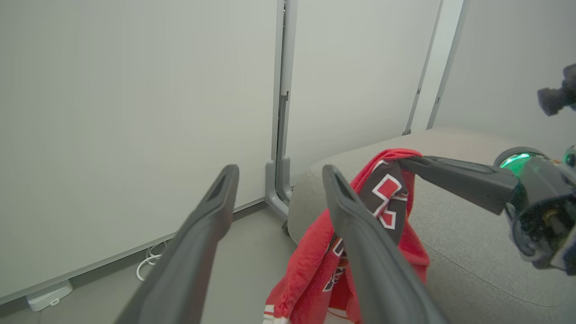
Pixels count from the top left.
| Euclidean distance point (x=245, y=220) to the garment located at (x=382, y=198) | 80.0cm. |
| the garment located at (x=382, y=198) camera range | 16.4cm. |
| estimated depth of point (x=140, y=149) | 56.0cm. |
| point (x=475, y=11) depth | 109.7cm. |
| farther from camera (point (x=387, y=68) vs point (x=245, y=220)) | Point (x=387, y=68). |
